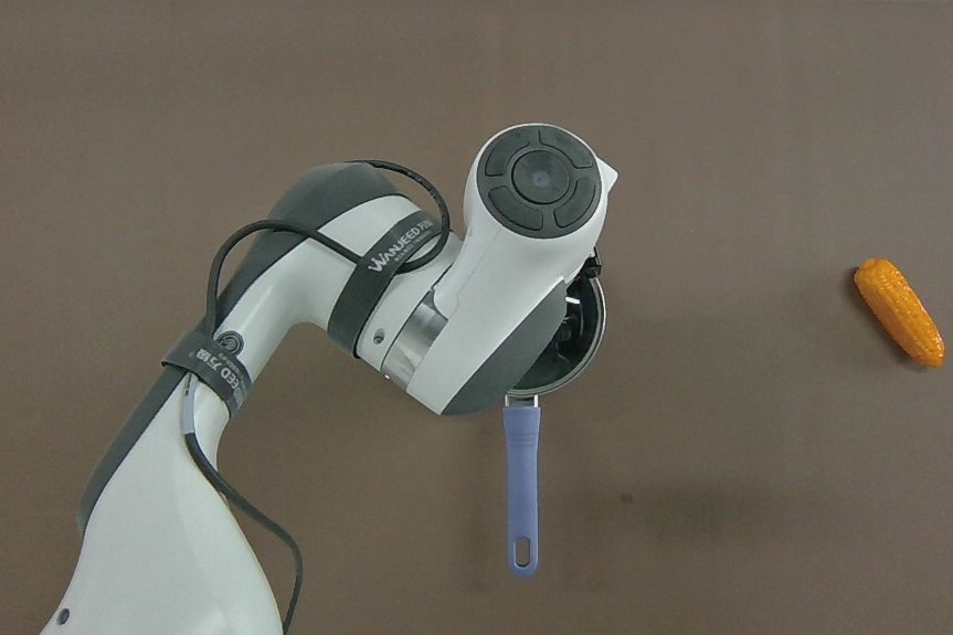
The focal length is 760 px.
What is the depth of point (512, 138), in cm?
42.3
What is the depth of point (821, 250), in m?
0.89
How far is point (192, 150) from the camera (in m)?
0.90
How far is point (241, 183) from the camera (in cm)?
89.3
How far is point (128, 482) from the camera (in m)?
0.37
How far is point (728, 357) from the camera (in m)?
0.87
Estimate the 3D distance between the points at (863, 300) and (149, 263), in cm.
82.6
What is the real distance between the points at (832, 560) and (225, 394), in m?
0.72
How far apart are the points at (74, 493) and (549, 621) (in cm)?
53.9
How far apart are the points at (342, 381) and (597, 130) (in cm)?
42.0
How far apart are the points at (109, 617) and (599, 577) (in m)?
0.61
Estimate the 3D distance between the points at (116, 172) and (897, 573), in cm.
100.6
